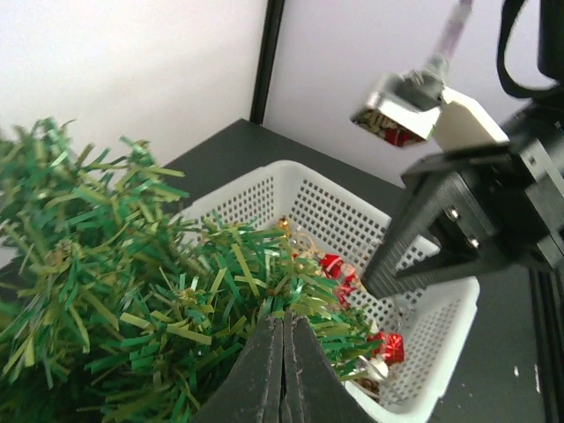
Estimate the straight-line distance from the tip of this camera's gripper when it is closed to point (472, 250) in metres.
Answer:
0.145

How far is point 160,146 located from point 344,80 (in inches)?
16.90

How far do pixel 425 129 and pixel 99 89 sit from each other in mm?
443

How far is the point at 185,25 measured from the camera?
0.559 m

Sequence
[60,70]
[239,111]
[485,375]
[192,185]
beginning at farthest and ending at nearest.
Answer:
[239,111] > [192,185] > [485,375] > [60,70]

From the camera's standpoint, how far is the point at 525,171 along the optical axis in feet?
0.549

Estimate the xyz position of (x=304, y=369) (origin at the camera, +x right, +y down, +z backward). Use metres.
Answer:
(0.004, 0.028, -0.063)

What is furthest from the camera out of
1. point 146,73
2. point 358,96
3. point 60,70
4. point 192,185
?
point 358,96

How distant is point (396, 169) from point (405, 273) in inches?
26.88

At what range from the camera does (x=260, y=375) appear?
6.1 centimetres

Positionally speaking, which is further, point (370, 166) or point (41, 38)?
point (370, 166)

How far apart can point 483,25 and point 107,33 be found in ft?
2.040

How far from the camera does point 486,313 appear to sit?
55.4cm

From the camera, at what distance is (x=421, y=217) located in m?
0.188

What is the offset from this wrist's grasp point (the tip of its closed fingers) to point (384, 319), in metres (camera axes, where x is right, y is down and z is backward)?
(0.146, 0.119, -0.403)

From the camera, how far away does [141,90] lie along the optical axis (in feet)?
1.753

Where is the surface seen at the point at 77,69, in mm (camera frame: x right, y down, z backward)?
(-254, -180, -426)

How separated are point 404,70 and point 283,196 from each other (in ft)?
1.280

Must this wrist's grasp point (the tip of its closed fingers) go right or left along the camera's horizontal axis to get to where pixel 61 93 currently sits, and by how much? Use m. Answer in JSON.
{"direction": "left", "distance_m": 0.272}

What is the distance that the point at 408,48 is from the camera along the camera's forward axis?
691 mm

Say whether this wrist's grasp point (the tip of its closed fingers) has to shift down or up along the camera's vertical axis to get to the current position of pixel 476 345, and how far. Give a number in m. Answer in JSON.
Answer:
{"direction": "down", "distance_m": 0.160}

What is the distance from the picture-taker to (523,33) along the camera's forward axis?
1.942ft

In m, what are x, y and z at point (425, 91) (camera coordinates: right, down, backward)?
(0.076, -0.066, -0.185)

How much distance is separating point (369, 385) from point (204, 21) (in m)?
0.613

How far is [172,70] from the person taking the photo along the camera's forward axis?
57.7 cm

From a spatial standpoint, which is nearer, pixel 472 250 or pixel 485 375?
pixel 472 250
